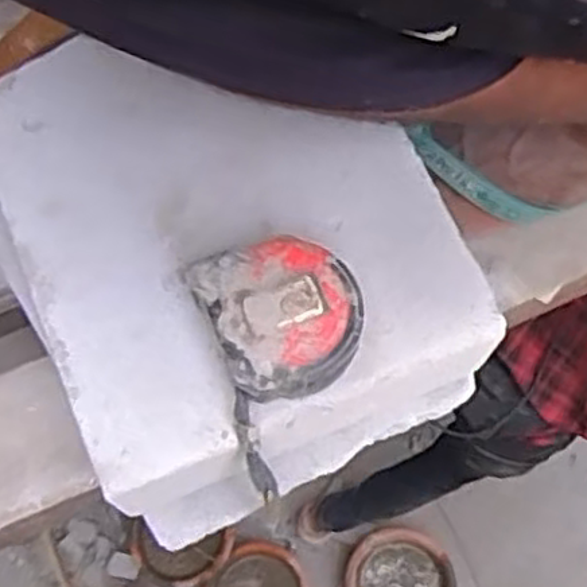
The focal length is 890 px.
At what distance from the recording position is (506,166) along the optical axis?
551mm

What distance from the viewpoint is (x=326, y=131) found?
17.35 inches

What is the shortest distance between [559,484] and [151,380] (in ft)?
7.245

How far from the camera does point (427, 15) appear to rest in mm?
294

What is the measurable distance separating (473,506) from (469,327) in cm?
199.8

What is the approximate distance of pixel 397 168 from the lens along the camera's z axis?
439 mm

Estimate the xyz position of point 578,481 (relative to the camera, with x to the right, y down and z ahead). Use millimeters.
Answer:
(774, 513, 2421)

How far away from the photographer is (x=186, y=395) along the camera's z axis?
398 mm

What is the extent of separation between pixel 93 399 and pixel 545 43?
237 mm

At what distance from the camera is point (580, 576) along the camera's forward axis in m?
2.318

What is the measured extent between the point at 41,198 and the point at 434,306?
19.6 cm

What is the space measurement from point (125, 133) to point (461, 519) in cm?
201.5

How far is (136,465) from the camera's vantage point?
386 millimetres

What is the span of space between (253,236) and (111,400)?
0.333 ft

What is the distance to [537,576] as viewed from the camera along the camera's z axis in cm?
230.0

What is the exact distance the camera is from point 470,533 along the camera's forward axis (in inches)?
89.76

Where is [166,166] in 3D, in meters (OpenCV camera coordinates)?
(-0.063, -0.062, 0.437)

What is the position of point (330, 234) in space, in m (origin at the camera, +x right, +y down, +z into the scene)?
(0.018, -0.028, 0.427)
